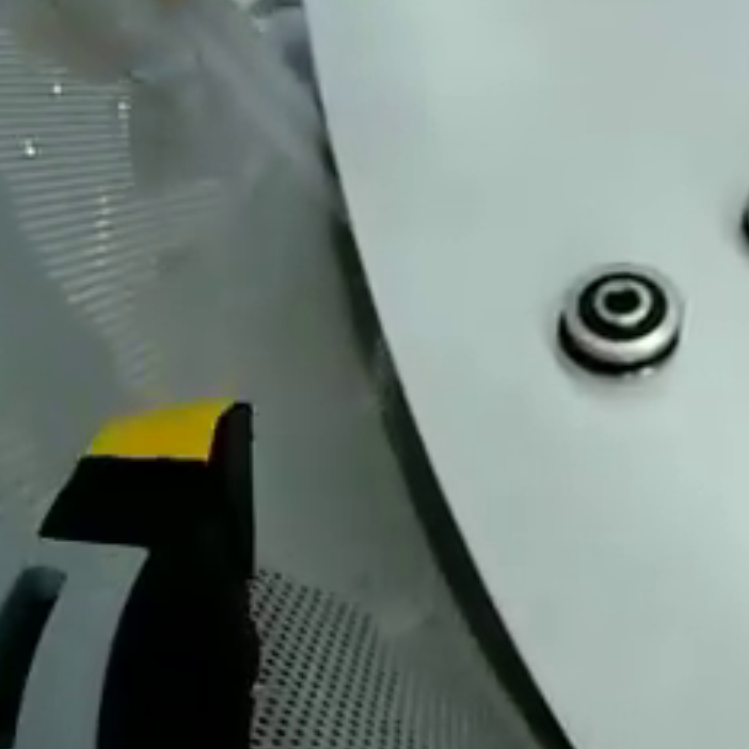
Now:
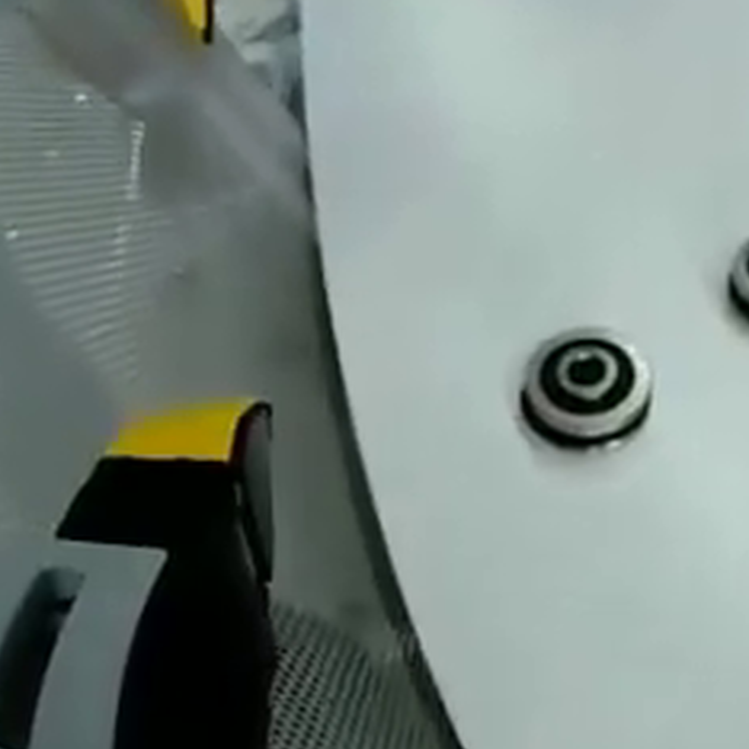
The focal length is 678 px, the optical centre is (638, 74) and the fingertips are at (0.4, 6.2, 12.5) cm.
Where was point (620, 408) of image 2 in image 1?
[654, 336]
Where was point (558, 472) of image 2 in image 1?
[598, 398]
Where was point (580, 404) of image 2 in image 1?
[618, 332]
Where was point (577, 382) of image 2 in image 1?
[614, 312]
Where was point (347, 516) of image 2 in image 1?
[390, 456]
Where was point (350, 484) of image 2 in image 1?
[385, 423]
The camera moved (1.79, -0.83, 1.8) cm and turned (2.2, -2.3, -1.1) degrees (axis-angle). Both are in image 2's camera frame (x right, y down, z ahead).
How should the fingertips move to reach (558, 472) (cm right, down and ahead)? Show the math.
Match in image 1: (598, 398)
Lens distortion: too large to triangulate
Depth ~ 18.9 cm
Right of the camera ~ -2.5 cm
Down from the camera ~ 12.7 cm
Offset = (right, down, depth) - fingertips = (-2.5, 12.7, 18.9) - (0.4, 6.2, 12.5) = (-2.9, 6.5, 6.4) cm
If I closed now, would that point be between the fingertips? no
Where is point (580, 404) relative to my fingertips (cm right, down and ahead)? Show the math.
Match in image 1: (618, 332)
Lens distortion: large, but it has little effect on this depth
Without the rotation = (618, 332) rotated by (-2.2, 2.3, 1.1) degrees = (640, 362)
Disparity in x = 640 - 580 = 60 px
Pixels from centre = 640 - 638 = 2 px
Depth = (focal length * move right - pixels from centre * move ahead) / disparity = (678 * 1.79 - 2 * 1.8) / 60 = (1213.62 - 3.6) / 60 = 1210.02 / 60 = 20.2 cm
Right of the camera ~ -1.9 cm
Down from the camera ~ 10.8 cm
Offset = (right, down, depth) - fingertips = (-1.9, 10.8, 20.2) - (0.4, 6.2, 12.5) = (-2.3, 4.6, 7.7) cm
If I closed now, would that point be between the fingertips? no
